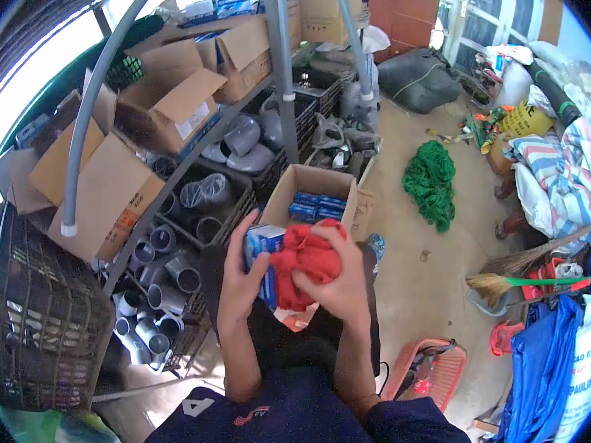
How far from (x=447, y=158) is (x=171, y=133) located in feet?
5.139

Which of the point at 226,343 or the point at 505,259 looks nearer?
the point at 226,343

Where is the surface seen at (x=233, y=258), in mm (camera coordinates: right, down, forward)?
(-83, 50, 298)

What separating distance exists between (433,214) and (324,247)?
1.180 meters

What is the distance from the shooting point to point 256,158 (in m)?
1.006

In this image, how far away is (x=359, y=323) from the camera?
27.1cm

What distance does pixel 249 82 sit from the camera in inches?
21.03

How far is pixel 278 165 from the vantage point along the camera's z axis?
102.9 centimetres

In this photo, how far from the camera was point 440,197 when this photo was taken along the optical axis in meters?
1.152

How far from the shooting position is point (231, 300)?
29.0cm

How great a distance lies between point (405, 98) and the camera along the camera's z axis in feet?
5.000

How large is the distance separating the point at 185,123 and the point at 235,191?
1.833ft

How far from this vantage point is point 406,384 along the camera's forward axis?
2.704 ft

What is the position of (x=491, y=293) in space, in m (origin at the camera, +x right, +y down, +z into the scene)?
(1.176, 0.425, 0.933)

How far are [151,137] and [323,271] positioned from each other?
40.6 cm

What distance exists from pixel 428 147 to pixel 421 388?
56.91 inches

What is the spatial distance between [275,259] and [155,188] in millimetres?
334

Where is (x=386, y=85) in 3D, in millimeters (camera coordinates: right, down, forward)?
(755, -1126, 1525)

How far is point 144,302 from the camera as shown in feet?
2.559
